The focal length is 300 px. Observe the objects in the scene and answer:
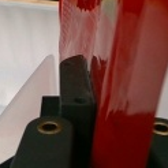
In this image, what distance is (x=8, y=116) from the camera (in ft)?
0.52

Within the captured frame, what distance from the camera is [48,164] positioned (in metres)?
0.06

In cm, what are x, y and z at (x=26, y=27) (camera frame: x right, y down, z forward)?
(-3.9, -3.8, 20.0)

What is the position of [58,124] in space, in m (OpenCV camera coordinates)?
(-0.007, 0.011, 0.077)

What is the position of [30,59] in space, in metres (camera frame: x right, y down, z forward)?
(-0.039, -0.018, 0.214)

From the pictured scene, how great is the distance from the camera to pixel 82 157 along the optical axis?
0.09m

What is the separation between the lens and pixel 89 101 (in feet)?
0.28

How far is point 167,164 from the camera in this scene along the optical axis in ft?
0.21

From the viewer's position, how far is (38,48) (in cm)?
20.5

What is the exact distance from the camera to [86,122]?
0.08 m

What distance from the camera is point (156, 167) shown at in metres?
0.07

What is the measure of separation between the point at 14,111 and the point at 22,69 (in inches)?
2.53

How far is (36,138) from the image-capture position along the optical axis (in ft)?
0.23
